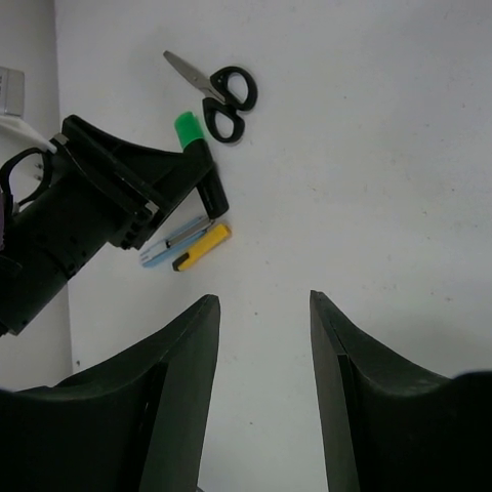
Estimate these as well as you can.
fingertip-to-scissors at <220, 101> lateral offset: left by 4.5 centimetres
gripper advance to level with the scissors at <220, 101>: 24.9 centimetres
